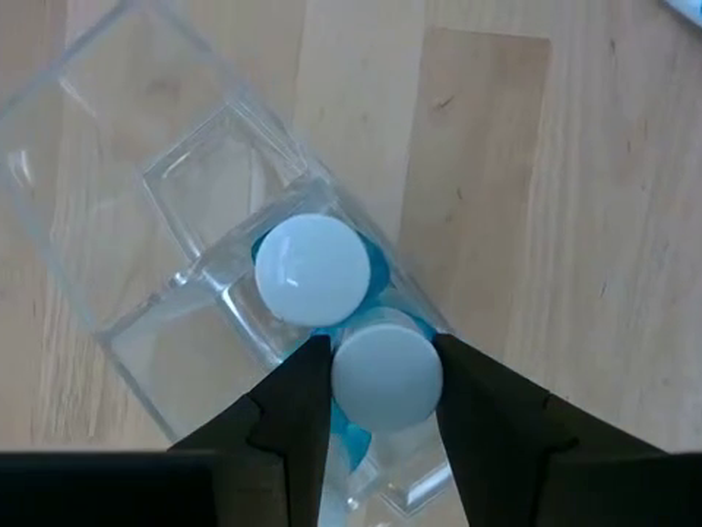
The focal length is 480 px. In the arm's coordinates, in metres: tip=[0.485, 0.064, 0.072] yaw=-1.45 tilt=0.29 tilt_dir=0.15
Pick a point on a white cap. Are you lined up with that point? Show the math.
White cap: pixel (312, 261)
Going straight down, the gripper lands at: (378, 350)
Error right in the image ≈ -0.015 m
Error up in the image ≈ 0.021 m
Image right, in the arm's axes = (cos(yaw), sin(yaw)) = (cos(-1.45), sin(-1.45)) = (0.121, -0.993)
Image up, in the arm's axes = (-sin(yaw), cos(yaw)) = (0.993, 0.121)
Move = error right × image right + error up × image up = -0.015 × (0.121, -0.993) + 0.021 × (0.993, 0.121) = (0.019, 0.017) m
Goal = tip + move = (0.485, 0.064) + (0.019, 0.017) = (0.504, 0.081) m
Length of the move = √(0.019² + 0.017²) = 0.025 m
Lined up (within 0.02 m)? 0.025 ≥ 0.02, so no
